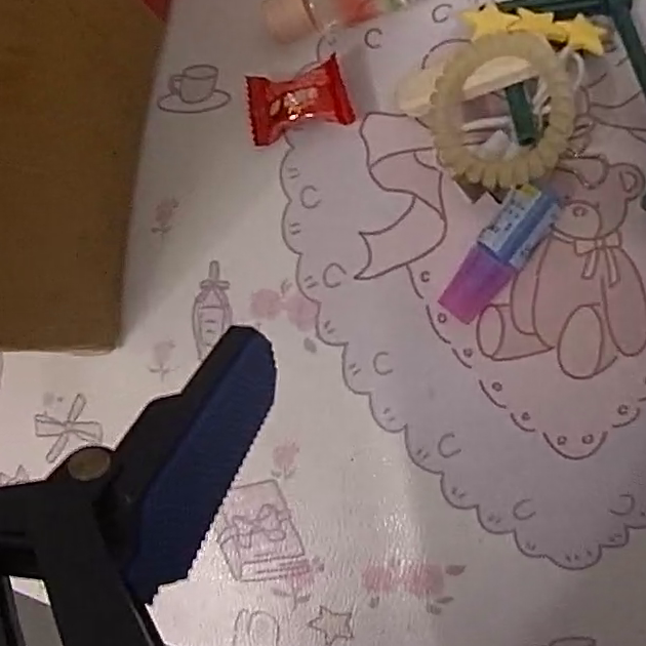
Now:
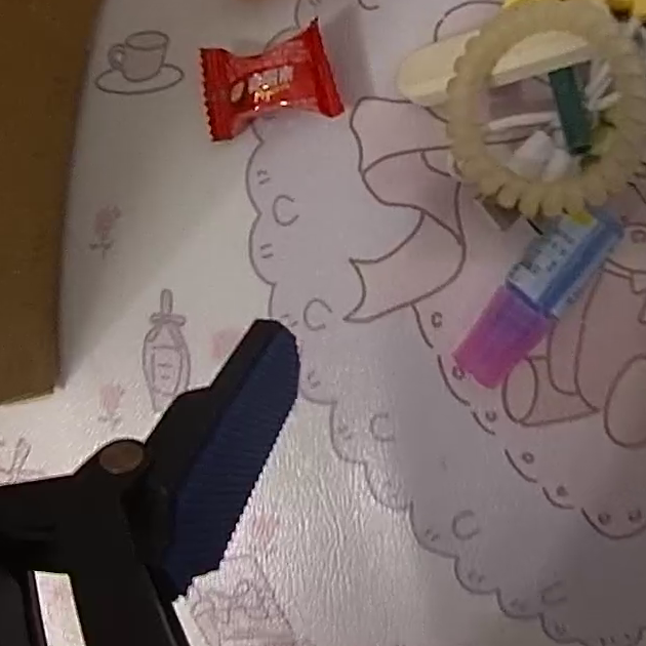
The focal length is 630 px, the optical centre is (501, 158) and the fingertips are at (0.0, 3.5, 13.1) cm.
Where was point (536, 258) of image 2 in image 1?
[497, 222]
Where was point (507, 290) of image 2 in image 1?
[477, 247]
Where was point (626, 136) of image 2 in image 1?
[556, 126]
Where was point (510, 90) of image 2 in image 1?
[477, 102]
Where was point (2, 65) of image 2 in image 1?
[93, 82]
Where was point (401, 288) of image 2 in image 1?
[398, 253]
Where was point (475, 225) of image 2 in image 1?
[454, 203]
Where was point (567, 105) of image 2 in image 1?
[518, 111]
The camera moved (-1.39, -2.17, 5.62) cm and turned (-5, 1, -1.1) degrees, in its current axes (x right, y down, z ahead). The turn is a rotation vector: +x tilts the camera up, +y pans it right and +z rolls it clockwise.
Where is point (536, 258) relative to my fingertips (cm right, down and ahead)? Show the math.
Same point in image 1: (497, 222)
Lens distortion: small
Corrected for the turn = (497, 222) rotated by (5, -1, 1.1) degrees = (485, 167)
Parallax in y = 167 - 258 = -91 px
Pixels from centre = 167 - 158 = 9 px
Depth = (focal length * move down - pixels from centre * move ahead) / parallax = (630 * (-2.17) - 9 * 5.62) / (-91) = (-1367.1 - 50.58) / (-91) = -1417.68 / (-91) = 15.6 cm
Right of the camera = (x - centre x) * depth / focal length = (536 - 501) * 15.6 / 630 = 0.9 cm
Down from the camera = (y - centre y) * depth / focal length = (258 - 158) * 15.6 / 630 = 2.5 cm
From the fingertips = (right, down, depth) - fingertips = (0.9, 2.5, 15.6) - (0.0, 3.5, 13.1) = (0.9, -1.0, 2.5) cm
If I closed now, would that point be between the fingertips? no
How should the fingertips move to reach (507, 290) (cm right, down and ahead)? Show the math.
Same point in image 1: (477, 247)
Lens distortion: small
Corrected for the turn = (477, 247) rotated by (5, -1, 1.1) degrees = (465, 191)
Parallax in y = 191 - 290 = -99 px
Pixels from centre = 191 - 158 = 33 px
Depth = (focal length * move down - pixels from centre * move ahead) / parallax = (630 * (-2.17) - 33 * 5.62) / (-99) = (-1367.1 - 185.46) / (-99) = -1552.56 / (-99) = 15.7 cm
Right of the camera = (x - centre x) * depth / focal length = (507 - 501) * 15.7 / 630 = 0.1 cm
Down from the camera = (y - centre y) * depth / focal length = (290 - 158) * 15.7 / 630 = 3.3 cm
From the fingertips = (right, down, depth) - fingertips = (0.1, 3.3, 15.7) - (0.0, 3.5, 13.1) = (0.1, -0.2, 2.6) cm
If I closed now, would that point be between the fingertips? no
